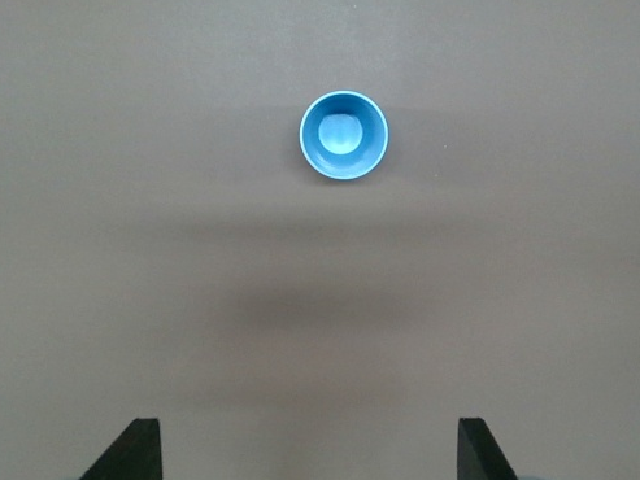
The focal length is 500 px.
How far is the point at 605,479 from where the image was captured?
662 mm

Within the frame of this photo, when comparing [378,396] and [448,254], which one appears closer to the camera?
[448,254]

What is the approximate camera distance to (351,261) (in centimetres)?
58.9

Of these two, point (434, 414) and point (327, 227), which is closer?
point (327, 227)

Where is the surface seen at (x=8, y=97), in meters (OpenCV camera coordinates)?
(-0.330, -0.151, 0.544)

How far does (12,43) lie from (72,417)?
43.8 centimetres

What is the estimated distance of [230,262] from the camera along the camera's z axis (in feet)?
1.932

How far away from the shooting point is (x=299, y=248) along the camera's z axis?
1.920ft

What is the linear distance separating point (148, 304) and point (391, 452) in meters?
0.360

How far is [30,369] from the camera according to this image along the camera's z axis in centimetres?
62.1

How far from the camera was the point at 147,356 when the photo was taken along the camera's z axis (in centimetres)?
61.7

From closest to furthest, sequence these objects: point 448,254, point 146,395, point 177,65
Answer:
point 177,65 → point 448,254 → point 146,395

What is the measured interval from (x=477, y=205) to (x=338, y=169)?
0.168 meters

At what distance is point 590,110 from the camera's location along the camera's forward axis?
546 mm

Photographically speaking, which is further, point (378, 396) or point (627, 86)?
point (378, 396)

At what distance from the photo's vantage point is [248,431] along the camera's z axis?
643mm

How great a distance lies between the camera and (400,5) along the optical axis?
521 millimetres

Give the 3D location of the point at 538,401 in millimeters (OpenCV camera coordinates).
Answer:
(281, 208, 633)

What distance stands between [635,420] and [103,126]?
750 millimetres

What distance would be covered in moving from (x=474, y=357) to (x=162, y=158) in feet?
1.438

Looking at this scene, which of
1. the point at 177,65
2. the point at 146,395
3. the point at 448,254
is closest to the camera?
the point at 177,65

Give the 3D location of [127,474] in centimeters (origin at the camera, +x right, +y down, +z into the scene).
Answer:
(-4.9, 6.0, 13.1)

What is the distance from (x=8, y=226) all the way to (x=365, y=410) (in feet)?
1.551
